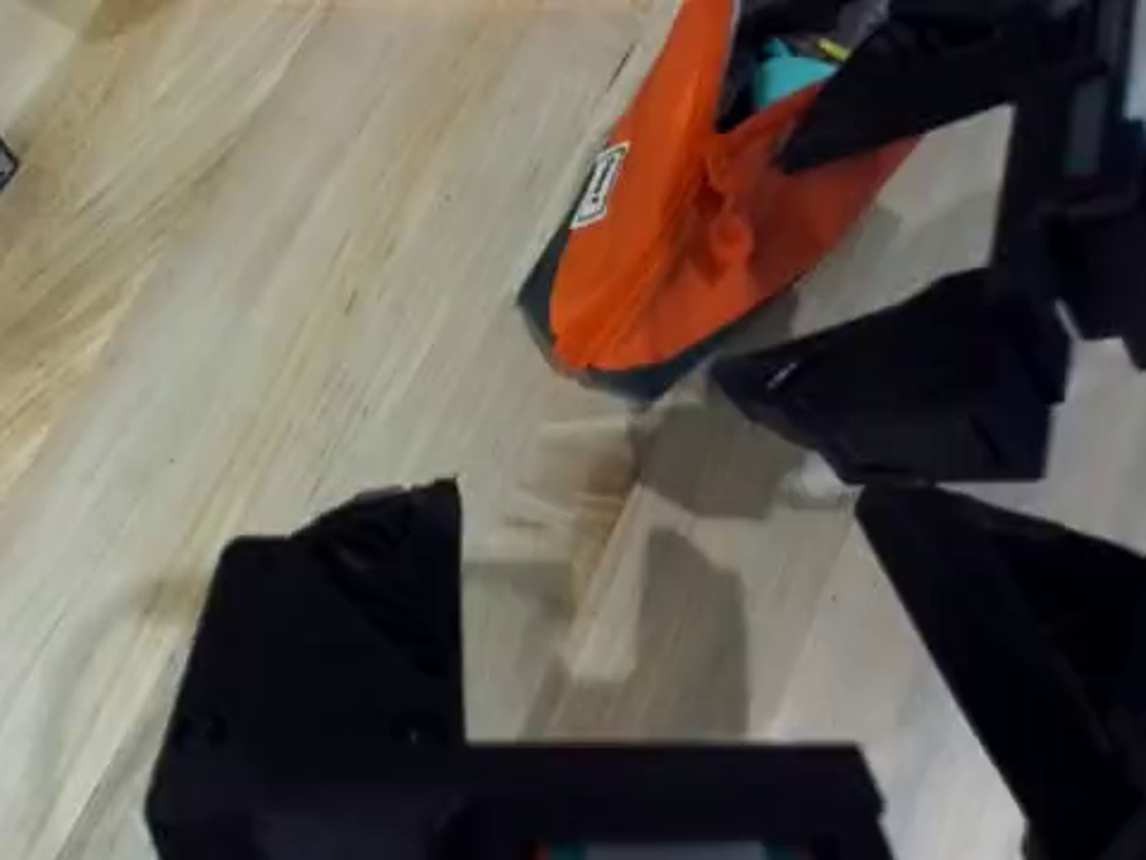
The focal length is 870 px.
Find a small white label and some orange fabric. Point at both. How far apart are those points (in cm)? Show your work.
Small white label: at (607, 163), depth ≈ 36.4 cm
Orange fabric: at (719, 228), depth ≈ 31.5 cm
Offset across the image ≈ 5.1 cm
Depth offset = 36.4 - 31.5 = 4.9 cm
Distance = sqrt(offset across the image^2 + depth offset^2) = sqrt(5.1^2 + 4.9^2) = 7.1 cm
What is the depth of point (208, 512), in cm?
35.8
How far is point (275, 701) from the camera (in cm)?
11.4
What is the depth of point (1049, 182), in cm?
19.7
